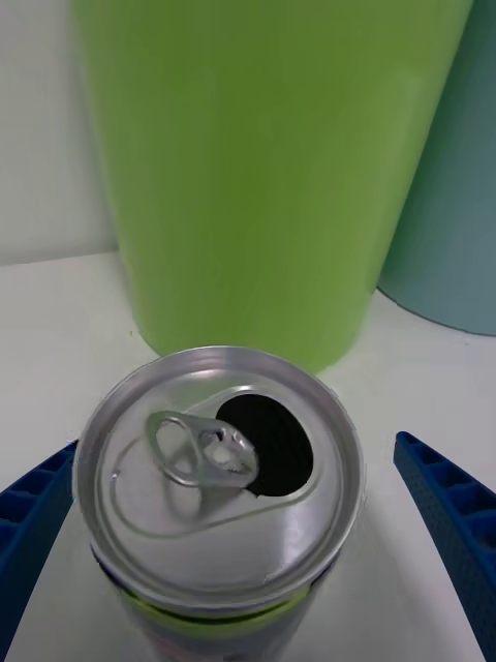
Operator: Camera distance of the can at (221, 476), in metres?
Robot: Roughly 0.073 metres
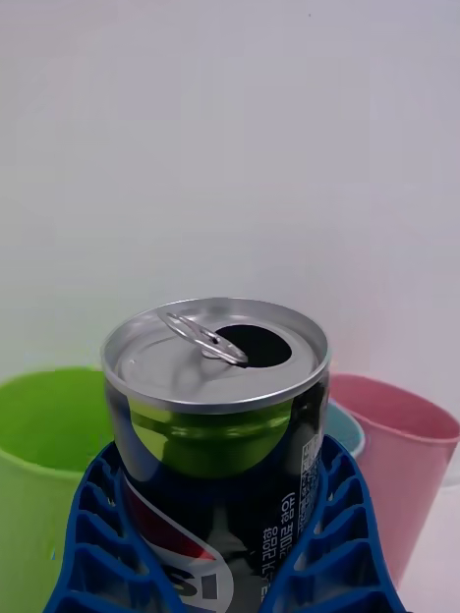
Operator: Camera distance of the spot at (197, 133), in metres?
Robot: Roughly 0.372 metres
